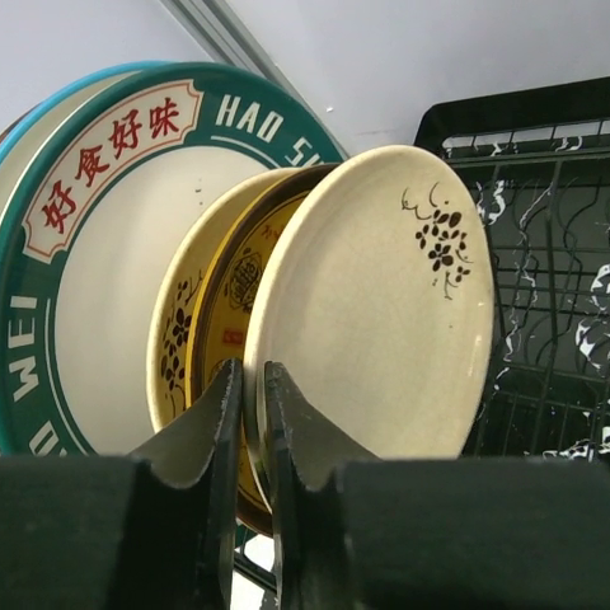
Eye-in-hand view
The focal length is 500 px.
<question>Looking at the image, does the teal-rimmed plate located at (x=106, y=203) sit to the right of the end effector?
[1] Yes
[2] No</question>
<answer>2</answer>
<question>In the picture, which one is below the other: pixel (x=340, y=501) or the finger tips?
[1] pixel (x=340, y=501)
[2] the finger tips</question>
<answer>1</answer>
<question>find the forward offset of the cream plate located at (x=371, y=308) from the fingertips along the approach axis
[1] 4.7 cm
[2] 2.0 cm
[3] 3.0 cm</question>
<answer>1</answer>
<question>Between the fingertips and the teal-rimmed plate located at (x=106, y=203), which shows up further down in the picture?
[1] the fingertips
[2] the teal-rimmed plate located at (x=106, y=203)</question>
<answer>1</answer>
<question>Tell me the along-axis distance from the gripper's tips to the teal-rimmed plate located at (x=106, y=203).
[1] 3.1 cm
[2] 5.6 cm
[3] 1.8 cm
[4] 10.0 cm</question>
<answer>2</answer>
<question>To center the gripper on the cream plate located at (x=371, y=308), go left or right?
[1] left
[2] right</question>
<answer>2</answer>
